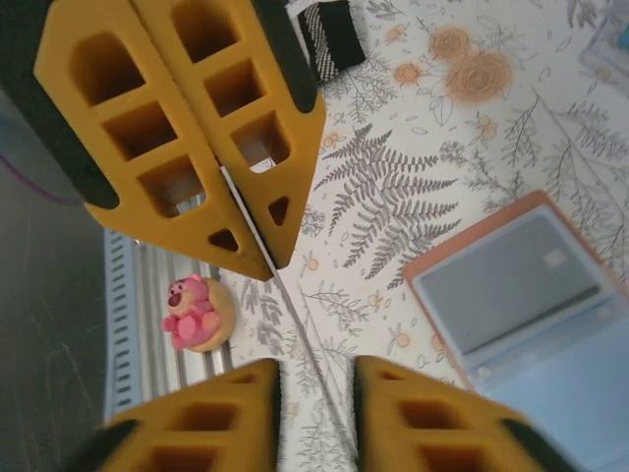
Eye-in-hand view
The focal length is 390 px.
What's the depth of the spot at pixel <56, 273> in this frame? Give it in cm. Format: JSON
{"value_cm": 44.1}
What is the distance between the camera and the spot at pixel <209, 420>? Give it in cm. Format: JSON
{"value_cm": 7.2}
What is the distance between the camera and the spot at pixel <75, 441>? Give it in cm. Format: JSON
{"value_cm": 36.0}
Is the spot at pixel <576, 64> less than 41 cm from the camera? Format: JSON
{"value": true}
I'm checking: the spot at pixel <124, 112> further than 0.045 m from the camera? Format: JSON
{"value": true}
